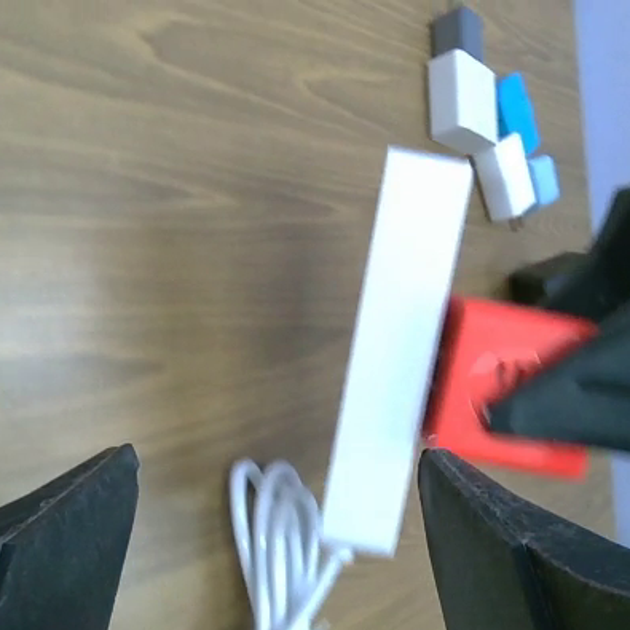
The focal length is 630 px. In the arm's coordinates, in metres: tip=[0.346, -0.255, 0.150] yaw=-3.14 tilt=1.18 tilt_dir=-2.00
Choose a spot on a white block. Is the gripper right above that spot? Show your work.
White block: pixel (463, 83)
Where the gripper would land: (43, 460)
Error right in the picture ~ 0.268 m
Error up in the picture ~ 0.260 m
Picture right, in the arm's axes = (cos(yaw), sin(yaw)) = (cos(-3.14), sin(-3.14)) = (-1.000, -0.002)
Picture up, in the arm's axes = (-sin(yaw), cos(yaw)) = (0.002, -1.000)
Move = error right * picture right + error up * picture up = 0.268 * (-1.000, -0.002) + 0.260 * (0.002, -1.000) = (-0.267, -0.261) m
New position = tip + move = (0.346, -0.255) + (-0.267, -0.261) = (0.079, -0.516) m
Distance to move = sqrt((-0.267)**2 + (-0.261)**2) = 0.373 m
Lined up (within 0.02 m)? 0.373 >= 0.02, so no
